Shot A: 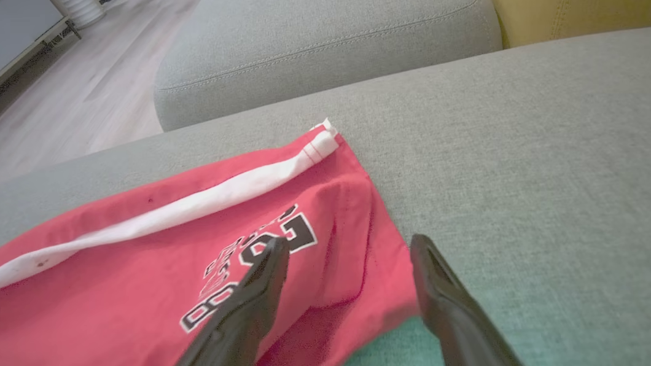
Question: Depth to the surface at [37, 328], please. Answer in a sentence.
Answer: The depth is 15.4 cm.

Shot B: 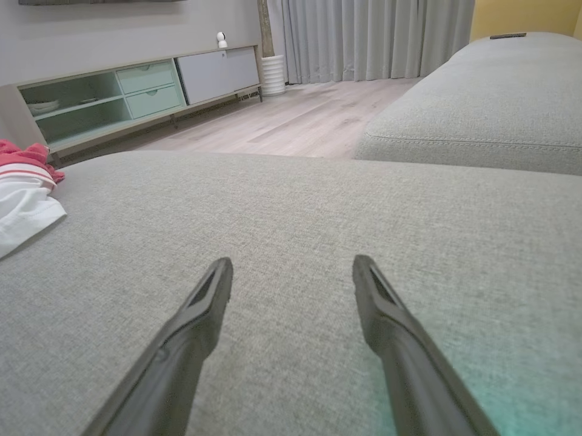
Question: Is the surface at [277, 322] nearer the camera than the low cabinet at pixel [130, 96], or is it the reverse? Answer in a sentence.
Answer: That's the surface at [277, 322].

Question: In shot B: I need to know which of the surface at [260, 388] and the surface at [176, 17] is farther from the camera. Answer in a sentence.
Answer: It would be the surface at [176, 17].

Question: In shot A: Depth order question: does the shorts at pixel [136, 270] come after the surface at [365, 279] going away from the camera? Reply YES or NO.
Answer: YES.

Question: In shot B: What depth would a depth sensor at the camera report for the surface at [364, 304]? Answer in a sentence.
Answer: Its depth is about 9.0 cm.

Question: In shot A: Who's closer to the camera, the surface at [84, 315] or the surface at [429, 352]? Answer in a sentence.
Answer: That's the surface at [429, 352].

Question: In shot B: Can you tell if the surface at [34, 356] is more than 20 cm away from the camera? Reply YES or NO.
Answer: NO.

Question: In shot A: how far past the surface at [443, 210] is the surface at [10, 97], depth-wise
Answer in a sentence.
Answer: The surface at [10, 97] sits 196.4 cm further back.

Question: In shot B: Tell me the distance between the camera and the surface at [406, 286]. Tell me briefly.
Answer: Estimated at 11.5 cm.

